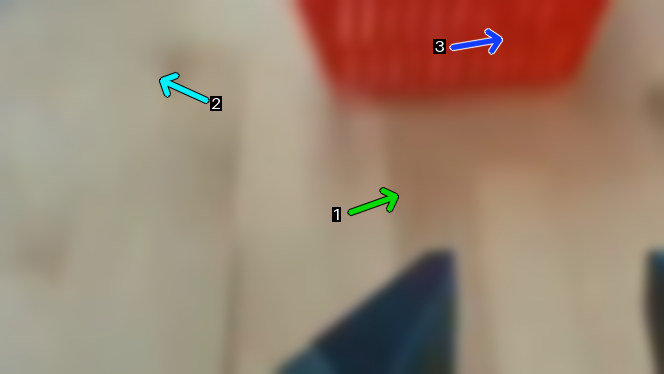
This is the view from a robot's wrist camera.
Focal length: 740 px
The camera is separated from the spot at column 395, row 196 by 231 mm.
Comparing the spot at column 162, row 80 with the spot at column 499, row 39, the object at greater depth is the spot at column 162, row 80.
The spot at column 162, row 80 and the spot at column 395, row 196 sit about 101 mm from each other.
